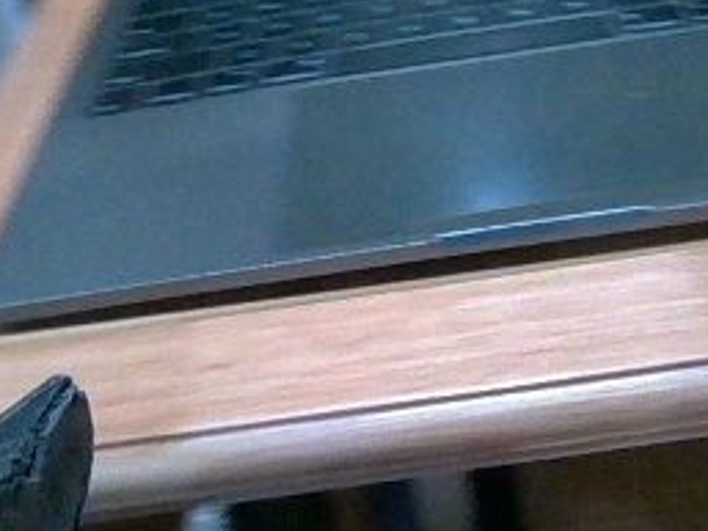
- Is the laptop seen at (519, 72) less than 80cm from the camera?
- yes
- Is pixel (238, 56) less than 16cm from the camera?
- no
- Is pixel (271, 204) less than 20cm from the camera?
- no
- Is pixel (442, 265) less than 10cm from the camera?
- no
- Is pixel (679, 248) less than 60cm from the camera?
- yes
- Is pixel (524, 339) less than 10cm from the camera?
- no
